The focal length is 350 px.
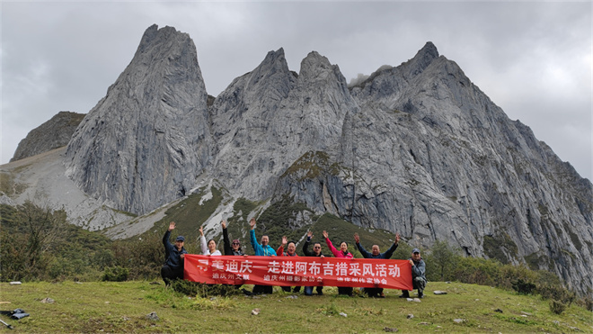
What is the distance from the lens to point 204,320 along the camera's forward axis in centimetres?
953

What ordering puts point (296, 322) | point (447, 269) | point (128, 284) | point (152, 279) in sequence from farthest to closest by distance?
point (447, 269), point (152, 279), point (128, 284), point (296, 322)

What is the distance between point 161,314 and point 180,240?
3.70m

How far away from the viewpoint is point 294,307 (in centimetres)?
1191

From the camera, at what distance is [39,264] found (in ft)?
58.0

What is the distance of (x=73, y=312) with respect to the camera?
893 centimetres

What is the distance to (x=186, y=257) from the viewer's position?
44.0ft

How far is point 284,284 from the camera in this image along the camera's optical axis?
1420 cm

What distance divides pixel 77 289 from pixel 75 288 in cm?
21

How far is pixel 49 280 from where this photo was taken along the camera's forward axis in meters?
16.0

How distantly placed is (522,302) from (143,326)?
1514 centimetres

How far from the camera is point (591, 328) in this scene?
11578 mm

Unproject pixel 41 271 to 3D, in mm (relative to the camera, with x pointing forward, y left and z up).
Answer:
(17422, 12848, -5257)

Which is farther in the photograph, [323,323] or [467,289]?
[467,289]

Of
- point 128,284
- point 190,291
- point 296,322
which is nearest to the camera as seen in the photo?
point 296,322

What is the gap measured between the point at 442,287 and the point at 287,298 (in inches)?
373

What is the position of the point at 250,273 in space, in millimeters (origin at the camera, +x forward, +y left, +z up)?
(14000, 1875, -4297)

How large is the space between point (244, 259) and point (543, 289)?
1456cm

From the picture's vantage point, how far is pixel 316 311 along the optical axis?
11375mm

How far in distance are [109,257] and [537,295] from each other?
2123 inches

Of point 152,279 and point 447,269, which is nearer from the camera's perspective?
point 152,279

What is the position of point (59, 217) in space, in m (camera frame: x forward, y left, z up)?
(26.11, 17.90, -3.80)

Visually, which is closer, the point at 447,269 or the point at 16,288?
the point at 16,288
